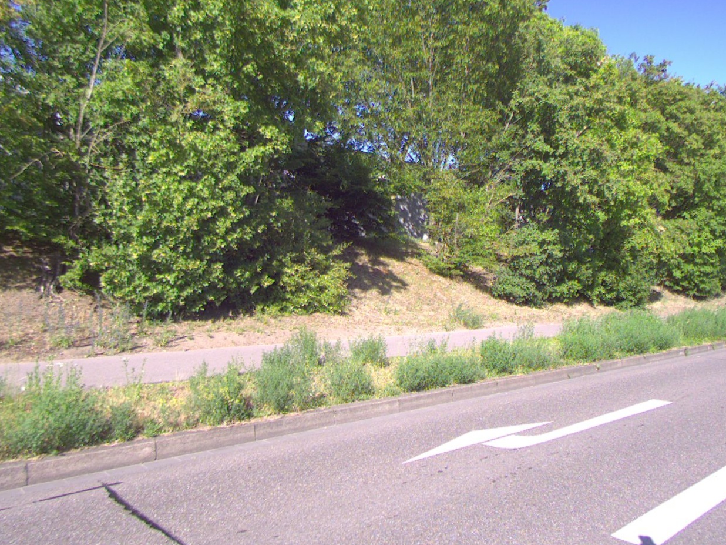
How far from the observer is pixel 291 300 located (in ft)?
41.5

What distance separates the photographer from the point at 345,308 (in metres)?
13.5

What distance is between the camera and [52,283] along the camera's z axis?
1010 centimetres

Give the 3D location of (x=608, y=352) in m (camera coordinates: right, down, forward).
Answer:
(4.48, 1.42, 10.88)

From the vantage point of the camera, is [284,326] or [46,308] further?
[284,326]

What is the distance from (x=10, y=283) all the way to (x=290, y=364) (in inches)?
224

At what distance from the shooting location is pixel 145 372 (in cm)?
743

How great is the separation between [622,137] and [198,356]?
14.8 metres

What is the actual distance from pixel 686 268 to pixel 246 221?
25.8m

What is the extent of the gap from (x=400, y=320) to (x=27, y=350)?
790cm

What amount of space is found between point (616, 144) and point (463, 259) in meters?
5.84

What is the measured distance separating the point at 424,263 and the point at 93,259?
11408mm

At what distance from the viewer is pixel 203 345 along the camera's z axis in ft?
32.1

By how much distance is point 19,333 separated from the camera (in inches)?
339

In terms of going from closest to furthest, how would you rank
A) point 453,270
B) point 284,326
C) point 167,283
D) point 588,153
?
1. point 167,283
2. point 284,326
3. point 588,153
4. point 453,270

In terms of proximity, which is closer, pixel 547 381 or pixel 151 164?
pixel 547 381

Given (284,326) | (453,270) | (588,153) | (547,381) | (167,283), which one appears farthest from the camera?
(453,270)

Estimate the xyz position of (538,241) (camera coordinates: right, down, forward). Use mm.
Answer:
(5419, -921, 18293)

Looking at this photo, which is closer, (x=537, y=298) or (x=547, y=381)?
(x=547, y=381)

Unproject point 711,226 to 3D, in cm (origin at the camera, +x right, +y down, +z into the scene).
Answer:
(1585, -203, 2727)

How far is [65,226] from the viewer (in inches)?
412

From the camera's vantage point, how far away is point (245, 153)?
10.2 meters

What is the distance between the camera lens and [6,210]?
9.89 metres
